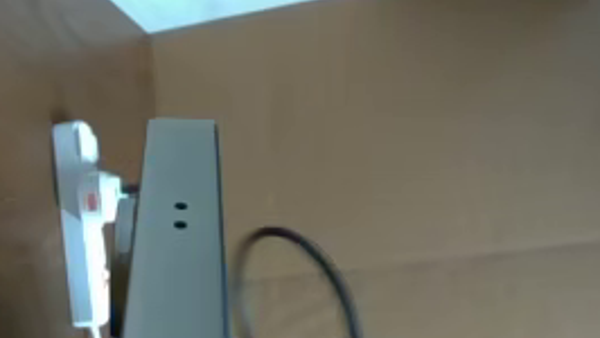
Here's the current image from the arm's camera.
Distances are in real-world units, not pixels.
The segment joining pixel x=237, y=16 and pixel x=488, y=59 has a length of 370 millimeters.
Seen from the camera, pixel x=312, y=278 lies at a depth of 1083 millimeters.
The picture puts pixel x=359, y=7 at a depth of 1121 millimeters.
